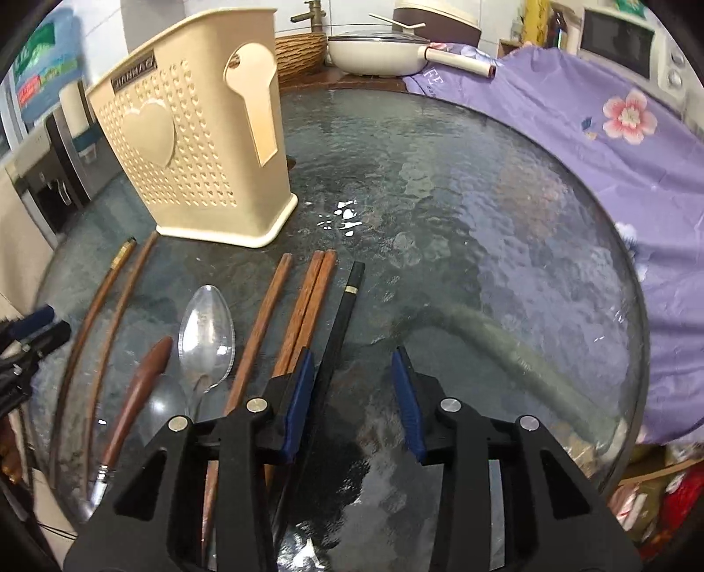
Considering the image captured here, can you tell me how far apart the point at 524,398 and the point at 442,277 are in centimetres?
8.9

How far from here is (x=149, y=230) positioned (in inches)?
8.39

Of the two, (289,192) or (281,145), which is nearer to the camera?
(281,145)

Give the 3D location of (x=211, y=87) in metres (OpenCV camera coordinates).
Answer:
(-0.068, -0.095, 0.092)

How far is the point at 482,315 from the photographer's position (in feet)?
0.48

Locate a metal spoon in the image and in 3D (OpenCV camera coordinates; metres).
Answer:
[206, 334], at (-0.075, 0.026, 0.124)

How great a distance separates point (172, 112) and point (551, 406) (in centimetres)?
26.5

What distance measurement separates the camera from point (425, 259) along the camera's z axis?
0.17m

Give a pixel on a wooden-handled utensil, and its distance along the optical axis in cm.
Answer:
(141,387), 10.8 cm

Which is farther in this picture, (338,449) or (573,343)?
(573,343)

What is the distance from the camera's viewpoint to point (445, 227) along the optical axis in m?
0.19

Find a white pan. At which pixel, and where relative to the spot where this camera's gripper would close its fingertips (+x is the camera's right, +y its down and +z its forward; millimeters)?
(374, 55), offset (55, -596, 355)

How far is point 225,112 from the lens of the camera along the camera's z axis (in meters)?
0.11

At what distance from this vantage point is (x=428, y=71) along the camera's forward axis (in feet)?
1.72

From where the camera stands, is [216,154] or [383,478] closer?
[383,478]

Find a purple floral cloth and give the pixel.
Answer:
[593,145]

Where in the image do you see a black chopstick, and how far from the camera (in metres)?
(343, 317), 0.145 metres

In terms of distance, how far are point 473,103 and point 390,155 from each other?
1.446 feet

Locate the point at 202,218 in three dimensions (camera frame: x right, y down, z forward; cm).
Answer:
(-11.2, -5.0, 17.7)

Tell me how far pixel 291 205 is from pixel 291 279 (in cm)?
7.2

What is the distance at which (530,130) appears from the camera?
41.9cm

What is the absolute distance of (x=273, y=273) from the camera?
6.70 inches
